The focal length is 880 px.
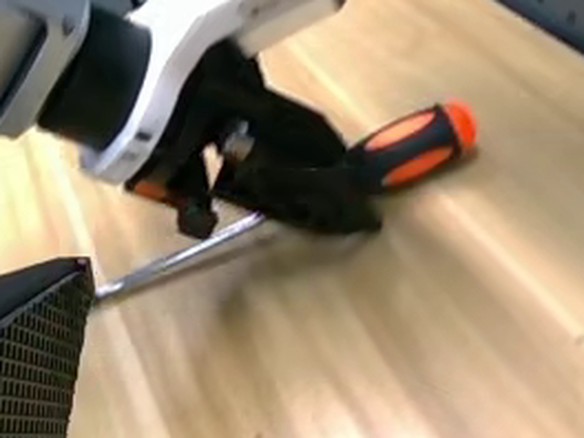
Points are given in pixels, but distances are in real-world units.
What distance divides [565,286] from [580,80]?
4.79 inches

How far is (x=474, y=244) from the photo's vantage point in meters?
0.341

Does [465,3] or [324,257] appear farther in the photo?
[465,3]

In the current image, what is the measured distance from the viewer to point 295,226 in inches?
14.24

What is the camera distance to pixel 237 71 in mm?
311

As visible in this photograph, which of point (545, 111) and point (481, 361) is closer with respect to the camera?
point (481, 361)

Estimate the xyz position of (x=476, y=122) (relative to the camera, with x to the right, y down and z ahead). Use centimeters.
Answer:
(8.3, -4.3, 39.1)

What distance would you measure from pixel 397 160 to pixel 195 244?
0.310ft

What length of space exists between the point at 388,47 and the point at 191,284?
0.170 m

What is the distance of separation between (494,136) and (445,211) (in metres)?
0.048

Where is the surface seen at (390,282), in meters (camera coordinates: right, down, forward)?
(0.038, 0.025, 0.341)

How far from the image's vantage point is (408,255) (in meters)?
0.348

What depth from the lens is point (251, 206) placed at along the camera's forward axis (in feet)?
1.144

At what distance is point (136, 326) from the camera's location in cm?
36.7

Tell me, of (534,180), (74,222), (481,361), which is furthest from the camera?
(74,222)

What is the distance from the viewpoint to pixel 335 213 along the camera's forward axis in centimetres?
35.4

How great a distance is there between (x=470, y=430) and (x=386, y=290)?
7.1 cm

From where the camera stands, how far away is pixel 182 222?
1.116ft

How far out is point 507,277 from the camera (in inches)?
12.80

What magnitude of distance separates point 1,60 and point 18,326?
21.7 centimetres

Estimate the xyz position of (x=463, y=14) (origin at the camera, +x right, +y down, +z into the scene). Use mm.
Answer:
(90, -107, 455)

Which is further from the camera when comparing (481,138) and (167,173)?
(481,138)

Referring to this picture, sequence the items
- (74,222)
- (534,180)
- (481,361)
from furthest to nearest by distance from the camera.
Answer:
(74,222), (534,180), (481,361)
